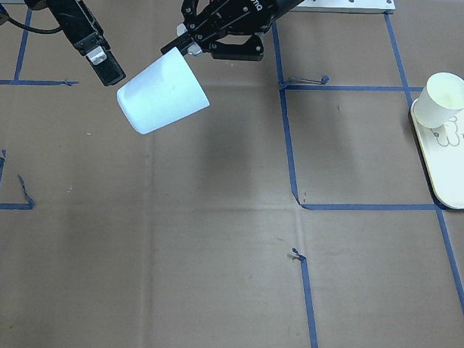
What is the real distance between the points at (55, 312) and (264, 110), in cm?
48.3
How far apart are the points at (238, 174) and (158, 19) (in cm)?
36.4
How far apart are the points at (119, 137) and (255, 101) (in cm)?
25.4
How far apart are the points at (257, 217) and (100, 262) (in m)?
0.258
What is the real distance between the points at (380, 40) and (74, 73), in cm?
60.2
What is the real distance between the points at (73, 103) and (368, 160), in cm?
52.9
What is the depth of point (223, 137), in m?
0.922
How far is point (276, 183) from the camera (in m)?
0.883
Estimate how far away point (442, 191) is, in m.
0.890
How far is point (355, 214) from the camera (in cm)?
86.5
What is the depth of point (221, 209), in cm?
85.6
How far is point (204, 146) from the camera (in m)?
0.911
